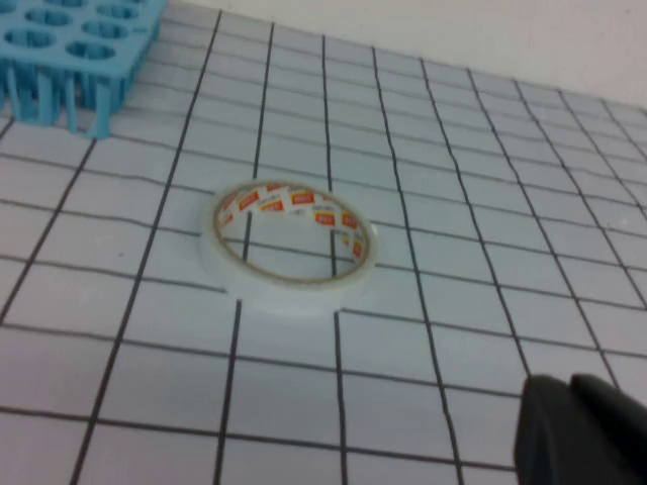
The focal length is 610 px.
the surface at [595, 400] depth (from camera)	10.0 cm.
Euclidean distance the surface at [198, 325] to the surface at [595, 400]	19.9 cm.
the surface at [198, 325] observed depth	27.3 cm.
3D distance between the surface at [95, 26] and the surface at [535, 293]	30.7 cm.
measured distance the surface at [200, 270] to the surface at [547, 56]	47.2 cm.
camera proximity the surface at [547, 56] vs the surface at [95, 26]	The surface at [95, 26].
